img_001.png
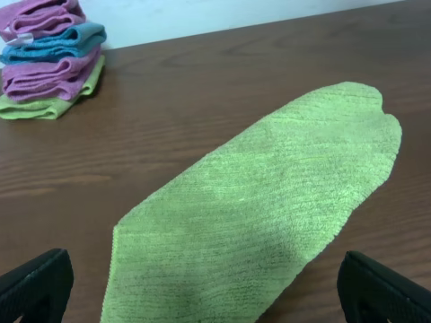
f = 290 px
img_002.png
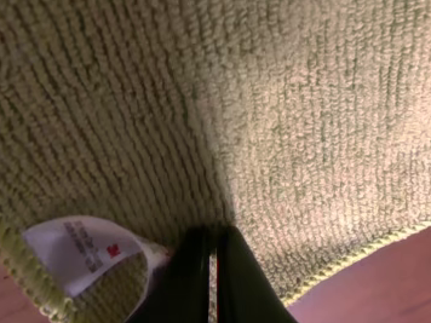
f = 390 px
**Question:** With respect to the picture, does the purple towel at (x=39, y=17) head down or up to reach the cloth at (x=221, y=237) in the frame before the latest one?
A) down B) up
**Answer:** A

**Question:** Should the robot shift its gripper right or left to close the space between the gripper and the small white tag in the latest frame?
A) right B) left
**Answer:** B

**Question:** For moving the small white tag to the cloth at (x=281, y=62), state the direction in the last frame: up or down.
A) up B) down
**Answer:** A

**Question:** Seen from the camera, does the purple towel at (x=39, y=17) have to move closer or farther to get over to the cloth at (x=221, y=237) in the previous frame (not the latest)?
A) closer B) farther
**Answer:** A

